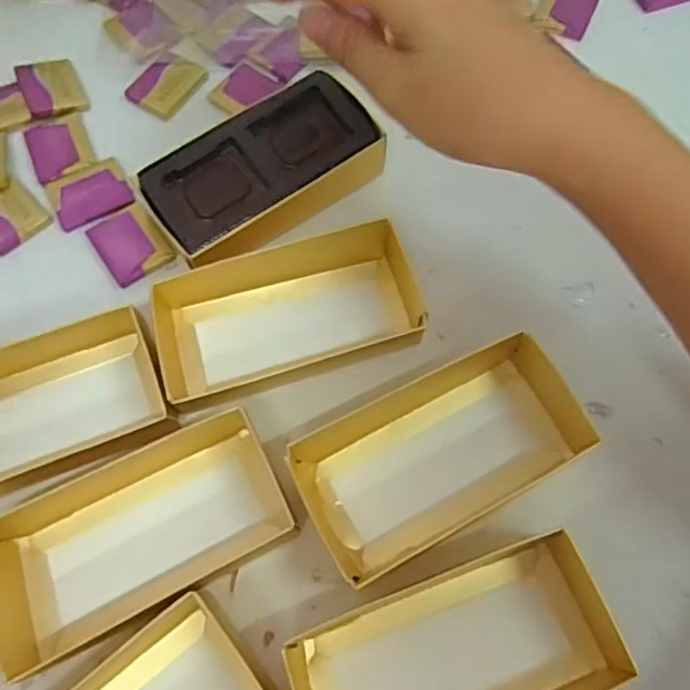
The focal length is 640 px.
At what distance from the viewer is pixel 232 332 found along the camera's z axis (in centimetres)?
31.9

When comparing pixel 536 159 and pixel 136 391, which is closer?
pixel 536 159

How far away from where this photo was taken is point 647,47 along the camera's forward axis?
14.81 inches

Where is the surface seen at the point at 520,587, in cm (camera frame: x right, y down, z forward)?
(7.3, 10.0, 26.9)

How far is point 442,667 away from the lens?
0.262 m

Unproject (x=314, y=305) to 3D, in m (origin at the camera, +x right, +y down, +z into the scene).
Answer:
(-0.015, -0.020, 0.326)

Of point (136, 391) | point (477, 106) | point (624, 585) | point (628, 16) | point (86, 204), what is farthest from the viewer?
point (628, 16)

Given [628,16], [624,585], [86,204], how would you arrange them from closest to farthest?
[624,585] < [86,204] < [628,16]

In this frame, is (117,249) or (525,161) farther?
(117,249)

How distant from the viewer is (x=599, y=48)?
0.375 meters

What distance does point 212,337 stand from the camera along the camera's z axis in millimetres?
315

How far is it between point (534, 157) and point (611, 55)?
0.713 ft

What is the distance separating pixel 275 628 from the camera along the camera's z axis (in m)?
0.267

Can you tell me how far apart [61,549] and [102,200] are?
0.577 ft

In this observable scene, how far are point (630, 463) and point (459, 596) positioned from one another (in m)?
0.095

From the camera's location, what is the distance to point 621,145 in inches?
8.34

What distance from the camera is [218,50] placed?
37.9 centimetres

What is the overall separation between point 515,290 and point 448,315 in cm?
3.7

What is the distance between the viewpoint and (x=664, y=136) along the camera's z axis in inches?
8.58

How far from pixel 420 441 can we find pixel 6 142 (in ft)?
0.917

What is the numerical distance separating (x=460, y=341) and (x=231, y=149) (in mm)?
146

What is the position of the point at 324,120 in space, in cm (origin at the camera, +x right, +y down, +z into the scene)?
(-1.0, -11.4, 32.0)

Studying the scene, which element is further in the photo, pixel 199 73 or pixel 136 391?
pixel 199 73
